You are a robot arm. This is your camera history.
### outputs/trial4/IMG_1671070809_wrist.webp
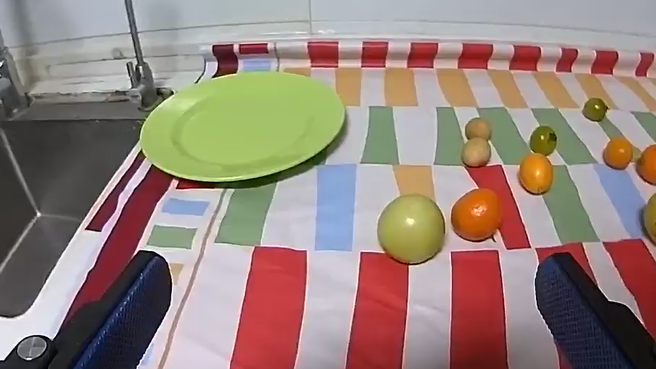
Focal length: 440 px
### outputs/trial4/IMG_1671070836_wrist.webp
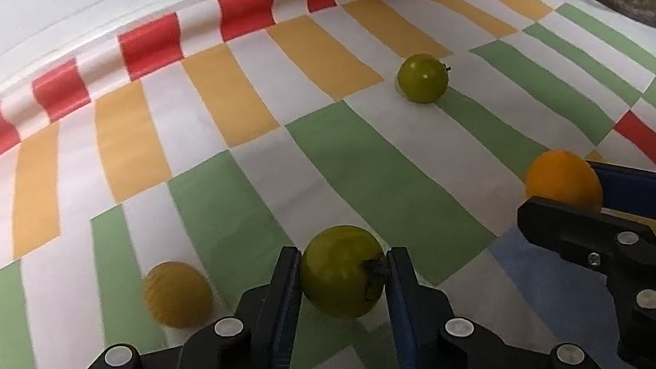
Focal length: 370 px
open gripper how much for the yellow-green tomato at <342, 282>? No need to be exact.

It measures about 25 millimeters.

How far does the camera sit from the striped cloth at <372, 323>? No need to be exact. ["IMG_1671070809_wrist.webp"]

About 268 millimeters from the camera.

